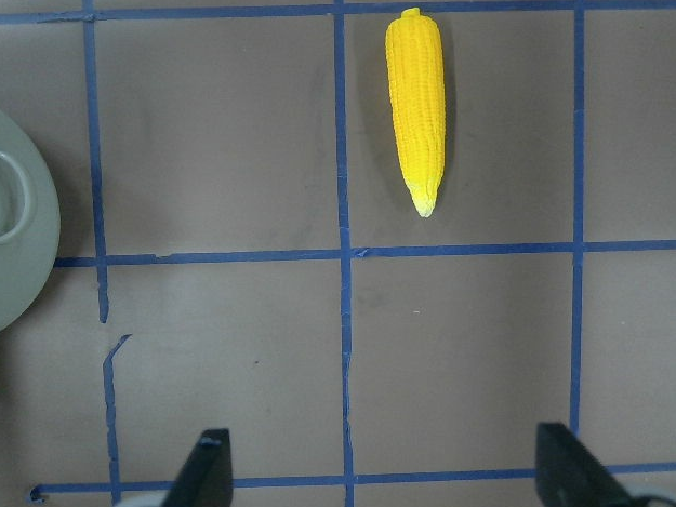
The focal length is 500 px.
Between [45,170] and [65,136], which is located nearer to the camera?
[45,170]

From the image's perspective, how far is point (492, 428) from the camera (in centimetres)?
52.2

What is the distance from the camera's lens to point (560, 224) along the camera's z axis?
503 mm

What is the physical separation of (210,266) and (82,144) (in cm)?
17.0

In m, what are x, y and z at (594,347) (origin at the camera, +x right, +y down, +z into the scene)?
(0.265, 0.097, 0.516)

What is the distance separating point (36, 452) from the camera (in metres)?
0.52

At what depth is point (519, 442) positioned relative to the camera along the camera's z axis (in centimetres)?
52.4

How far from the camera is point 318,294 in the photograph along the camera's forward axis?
50.8 centimetres

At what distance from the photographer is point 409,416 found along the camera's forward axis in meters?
0.52

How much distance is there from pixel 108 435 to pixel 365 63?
457 mm

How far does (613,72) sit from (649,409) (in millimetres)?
347

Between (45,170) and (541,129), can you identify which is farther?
(541,129)

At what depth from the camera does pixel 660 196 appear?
19.73 inches

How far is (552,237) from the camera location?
505mm

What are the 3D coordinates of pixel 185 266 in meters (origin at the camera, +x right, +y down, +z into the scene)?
(-0.152, 0.013, 0.503)

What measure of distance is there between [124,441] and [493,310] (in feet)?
1.32

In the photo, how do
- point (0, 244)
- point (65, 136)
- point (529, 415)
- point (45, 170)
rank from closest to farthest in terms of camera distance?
point (0, 244)
point (45, 170)
point (65, 136)
point (529, 415)

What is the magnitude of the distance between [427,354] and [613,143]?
0.28 metres

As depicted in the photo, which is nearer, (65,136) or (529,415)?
(65,136)

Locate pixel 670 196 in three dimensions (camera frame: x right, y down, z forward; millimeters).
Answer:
(334, -58, 501)

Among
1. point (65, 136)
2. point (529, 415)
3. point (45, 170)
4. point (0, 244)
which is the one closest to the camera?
point (0, 244)

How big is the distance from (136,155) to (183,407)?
25.8 cm

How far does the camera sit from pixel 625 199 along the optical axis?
50.1cm
